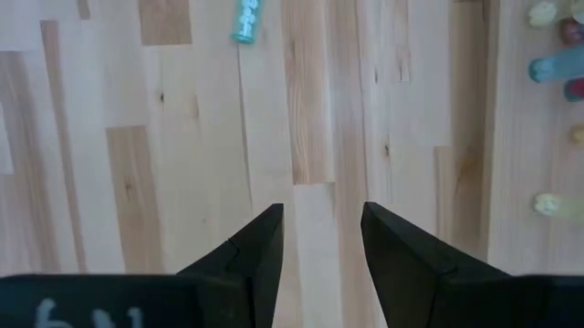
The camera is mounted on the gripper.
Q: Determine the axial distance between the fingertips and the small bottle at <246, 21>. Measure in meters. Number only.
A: 0.211
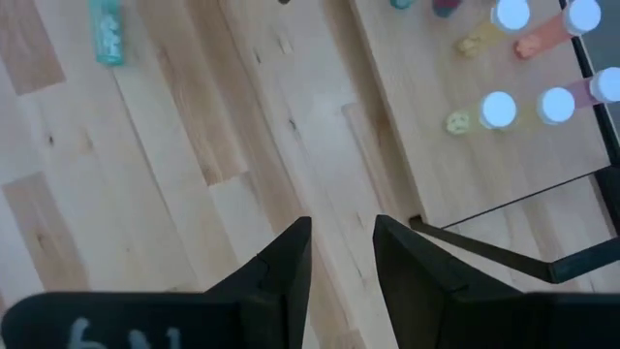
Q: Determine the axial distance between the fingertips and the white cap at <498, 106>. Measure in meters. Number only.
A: 0.138
